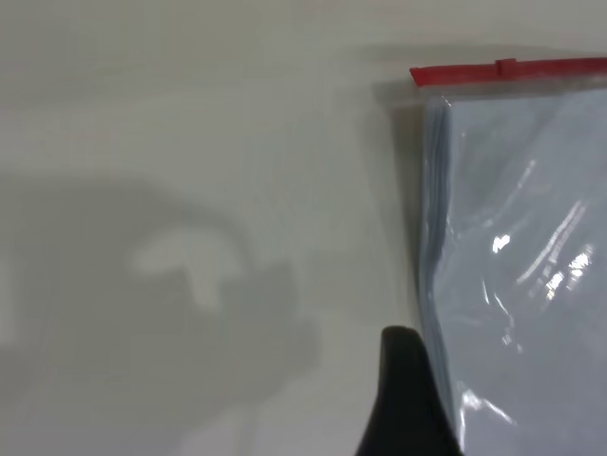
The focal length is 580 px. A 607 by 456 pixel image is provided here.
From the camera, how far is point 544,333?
34.6 centimetres

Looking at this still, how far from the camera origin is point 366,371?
1.026 feet

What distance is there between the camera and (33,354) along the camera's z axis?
258 millimetres

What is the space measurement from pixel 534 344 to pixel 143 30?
274mm

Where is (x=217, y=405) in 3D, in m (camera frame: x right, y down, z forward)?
(-0.042, 0.086, 0.284)

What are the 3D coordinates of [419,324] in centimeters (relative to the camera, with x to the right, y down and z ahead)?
(6.5, 5.4, 32.5)

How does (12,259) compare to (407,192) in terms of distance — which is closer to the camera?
(12,259)

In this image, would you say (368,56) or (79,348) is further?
(368,56)

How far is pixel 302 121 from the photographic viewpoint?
0.309m

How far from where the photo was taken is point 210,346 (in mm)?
285

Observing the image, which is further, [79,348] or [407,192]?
[407,192]

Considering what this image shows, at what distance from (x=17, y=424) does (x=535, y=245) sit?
0.284m

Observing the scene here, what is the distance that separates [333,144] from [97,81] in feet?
0.396

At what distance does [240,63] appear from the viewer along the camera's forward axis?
0.982 ft

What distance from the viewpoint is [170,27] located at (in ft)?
0.945

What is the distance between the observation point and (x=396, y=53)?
33.1cm

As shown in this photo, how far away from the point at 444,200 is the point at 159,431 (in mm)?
189

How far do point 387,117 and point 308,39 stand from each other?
60 millimetres

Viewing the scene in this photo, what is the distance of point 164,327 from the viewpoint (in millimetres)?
278

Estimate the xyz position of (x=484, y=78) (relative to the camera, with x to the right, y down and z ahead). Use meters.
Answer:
(0.102, -0.084, 0.330)

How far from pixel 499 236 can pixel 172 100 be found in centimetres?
19.5
